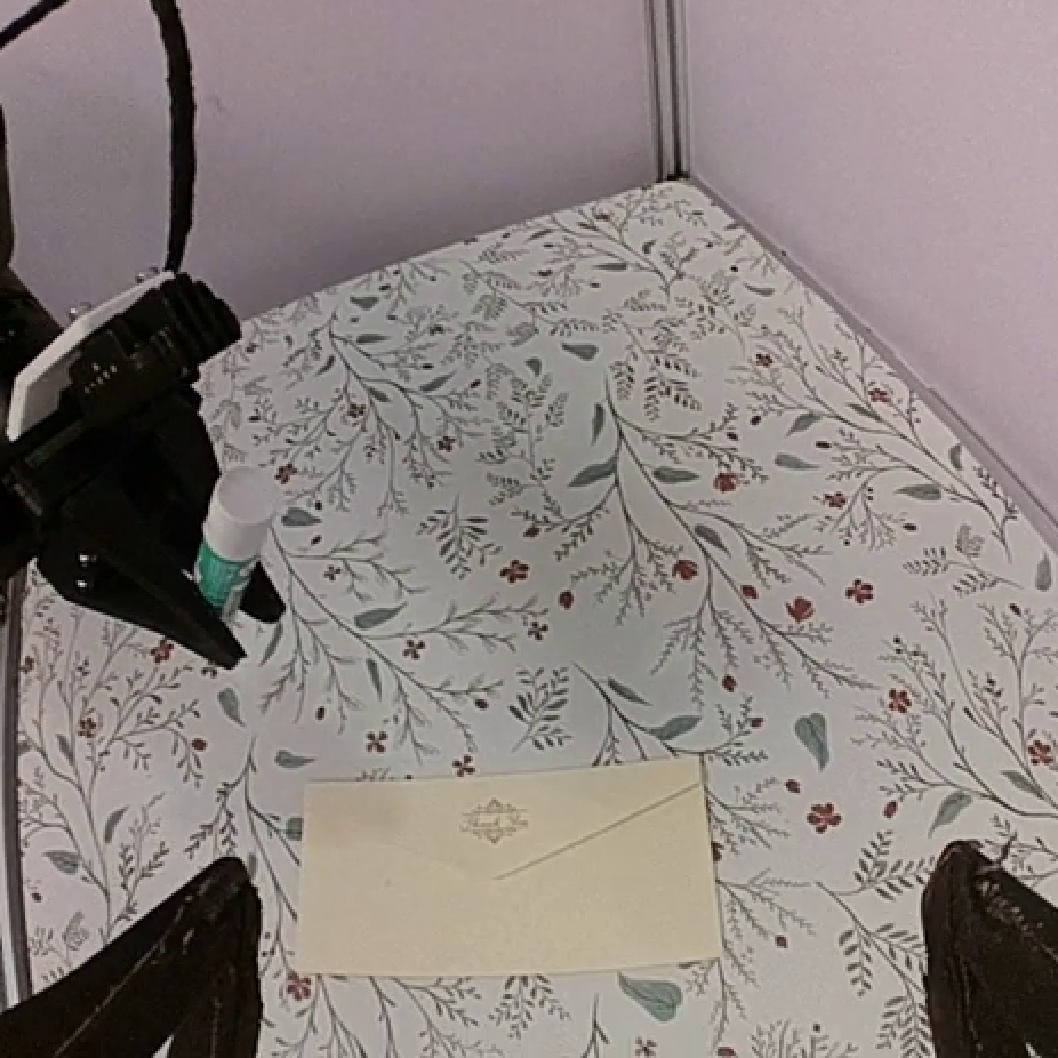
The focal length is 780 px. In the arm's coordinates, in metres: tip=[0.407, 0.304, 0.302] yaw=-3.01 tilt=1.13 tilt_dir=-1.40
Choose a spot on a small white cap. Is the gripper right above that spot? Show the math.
Small white cap: pixel (245, 503)
Where the gripper would land: (645, 1004)
Error right in the picture ≈ -0.103 m
Error up in the picture ≈ 0.118 m
Picture right, in the arm's axes = (cos(yaw), sin(yaw)) = (cos(-3.01), sin(-3.01)) = (-0.991, -0.131)
Picture up, in the arm's axes = (-sin(yaw), cos(yaw)) = (0.131, -0.991)
Move = error right × picture right + error up × picture up = -0.103 × (-0.991, -0.131) + 0.118 × (0.131, -0.991) = (0.118, -0.103) m
Target = tip + move = (0.407, 0.304) + (0.118, -0.103) = (0.525, 0.201) m
Length of the move = √(0.118² + (-0.103)²) = 0.157 m
Lined up (within 0.02 m)? 0.157 ≥ 0.02, so no
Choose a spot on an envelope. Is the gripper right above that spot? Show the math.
Envelope: pixel (549, 874)
Where the gripper would land: (645, 1004)
Error right in the picture ≈ -0.046 m
Error up in the picture ≈ 0.069 m
Picture right, in the arm's axes = (cos(yaw), sin(yaw)) = (cos(-3.01), sin(-3.01)) = (-0.991, -0.131)
Picture up, in the arm's axes = (-sin(yaw), cos(yaw)) = (0.131, -0.991)
Move = error right × picture right + error up × picture up = -0.046 × (-0.991, -0.131) + 0.069 × (0.131, -0.991) = (0.055, -0.062) m
Target = tip + move = (0.407, 0.304) + (0.055, -0.062) = (0.462, 0.242) m
Length of the move = √(0.055² + (-0.062)²) = 0.083 m
Lined up (within 0.02 m)? 0.083 ≥ 0.02, so no
